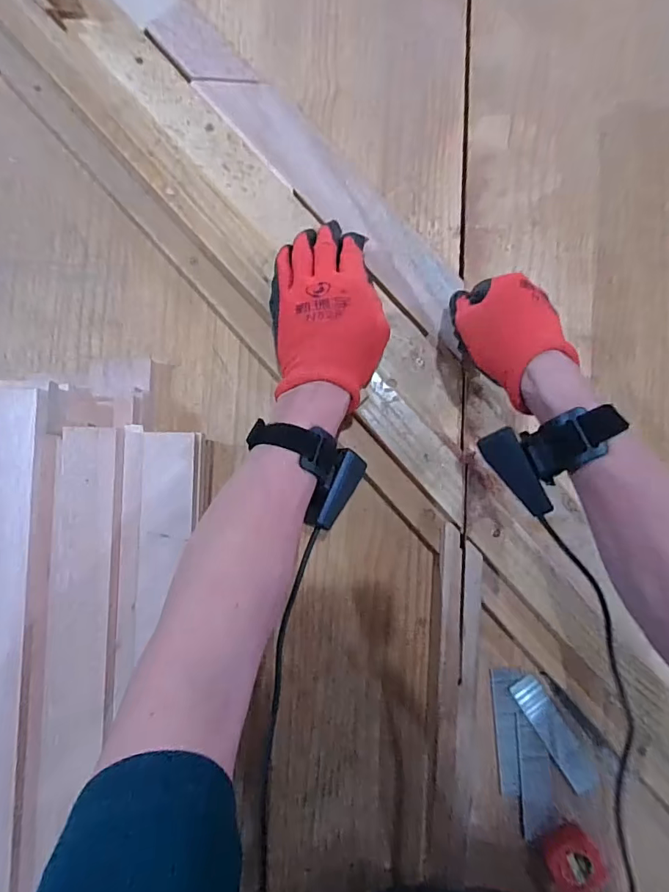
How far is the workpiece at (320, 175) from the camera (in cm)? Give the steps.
Edges: (149, 22), (456, 347)
Physical size ≈ 44.9 cm
Size in the image = √((456 - 149)² + (347 - 22)²) = 447 px
Focal length ≈ 470 px
Depth = focal length × physical size / size in the image = 470 × 44.9 / 447 = 47.2 cm
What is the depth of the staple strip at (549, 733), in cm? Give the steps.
Edges: (518, 679), (593, 789)
Physical size ≈ 12.5 cm
Size in the image = √((593 - 518)² + (789 - 679)²) = 133 px
Depth = focal length × physical size / size in the image = 470 × 12.5 / 133 = 44.2 cm
